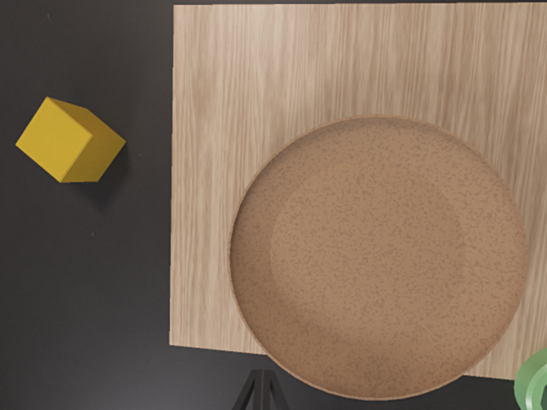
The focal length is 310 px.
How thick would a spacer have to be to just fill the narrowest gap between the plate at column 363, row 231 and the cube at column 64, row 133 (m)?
0.14 m
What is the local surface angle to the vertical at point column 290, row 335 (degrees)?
62 deg
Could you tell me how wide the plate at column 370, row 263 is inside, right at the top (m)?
0.27 m
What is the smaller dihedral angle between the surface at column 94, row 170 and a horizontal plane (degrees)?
90 deg
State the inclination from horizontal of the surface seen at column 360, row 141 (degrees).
29 deg
